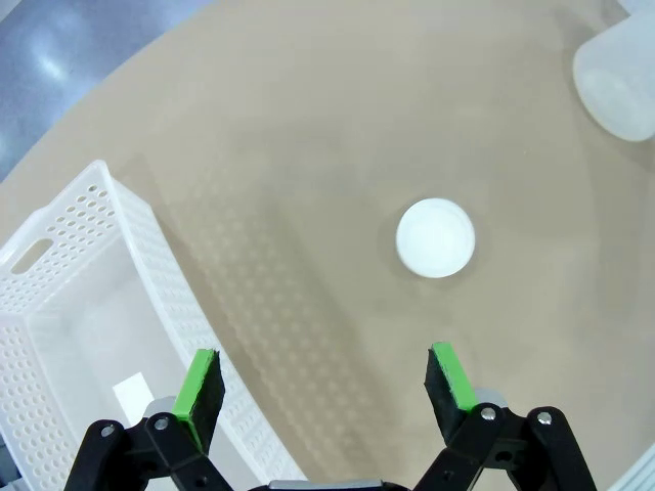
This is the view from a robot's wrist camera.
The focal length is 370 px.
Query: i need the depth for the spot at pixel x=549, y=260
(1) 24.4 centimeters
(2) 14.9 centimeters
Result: (1)
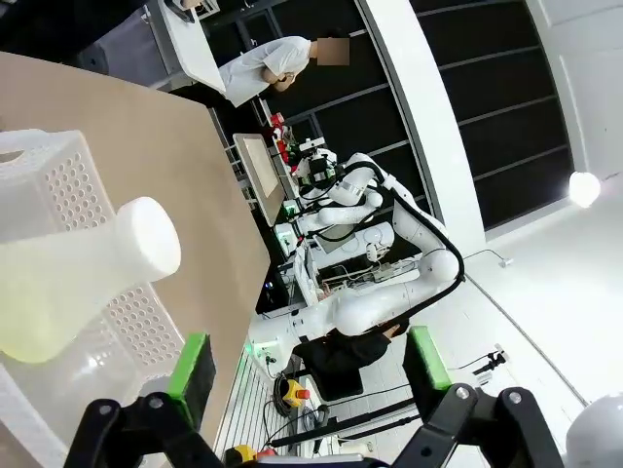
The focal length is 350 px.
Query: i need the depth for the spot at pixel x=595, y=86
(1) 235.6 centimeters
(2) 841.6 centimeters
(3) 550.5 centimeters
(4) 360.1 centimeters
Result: (4)
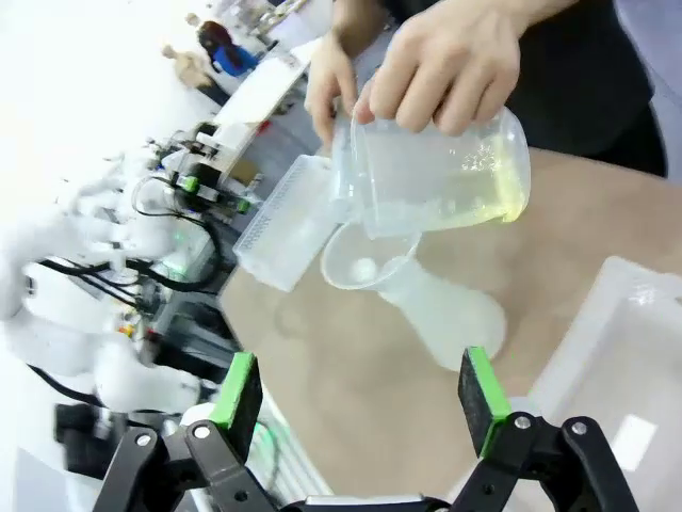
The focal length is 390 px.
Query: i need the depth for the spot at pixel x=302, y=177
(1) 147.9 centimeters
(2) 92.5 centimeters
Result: (2)
